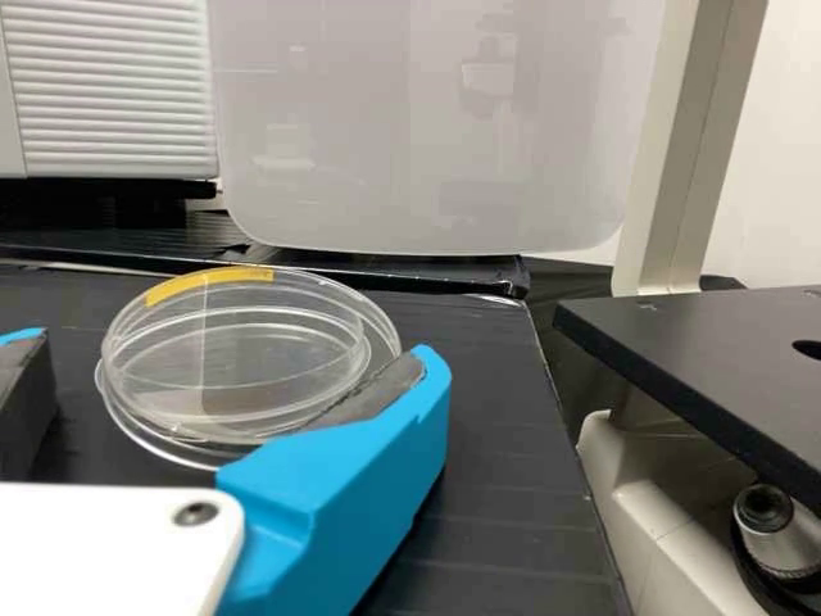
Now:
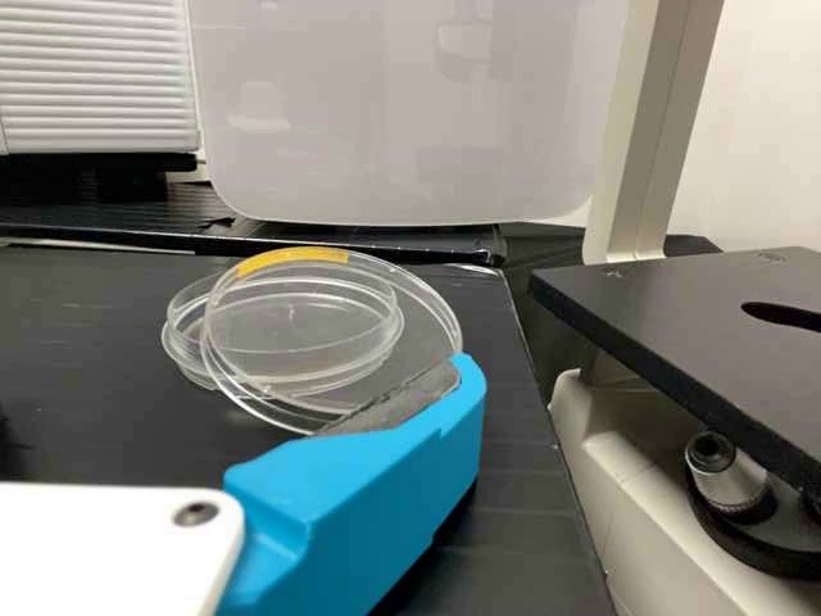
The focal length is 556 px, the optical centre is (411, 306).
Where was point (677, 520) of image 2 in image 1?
[723, 585]
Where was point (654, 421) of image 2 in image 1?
[693, 470]
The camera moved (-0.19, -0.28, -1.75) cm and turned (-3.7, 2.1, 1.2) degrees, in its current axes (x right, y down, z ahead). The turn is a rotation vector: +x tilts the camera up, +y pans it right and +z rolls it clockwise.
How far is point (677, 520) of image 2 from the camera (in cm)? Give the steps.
In image 1: (723, 585)
Lens distortion: small
Corrected for the turn = (723, 585) rotated by (3.7, -2.1, -1.2) degrees = (693, 531)
Disparity in x = 693 − 677 = 16 px
Pixels from centre = 693 − 411 = 282 px
Depth = (focal length × move right − pixels from centre × move ahead) ÷ disparity = (556 × (-0.19) − 282 × (-1.75)) ÷ 16 = (-105.64 − (-493.5)) ÷ 16 = 387.86 ÷ 16 = 24.2 cm
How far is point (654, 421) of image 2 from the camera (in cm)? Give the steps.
In image 1: (693, 470)
Lens distortion: small
Corrected for the turn = (693, 470) rotated by (3.7, -2.1, -1.2) degrees = (666, 424)
Disparity in x = 666 − 654 = 12 px
Pixels from centre = 666 − 411 = 255 px
Depth = (focal length × move right − pixels from centre × move ahead) ÷ disparity = (556 × (-0.19) − 255 × (-1.75)) ÷ 12 = (-105.64 − (-446.25)) ÷ 12 = 340.61 ÷ 12 = 28.4 cm
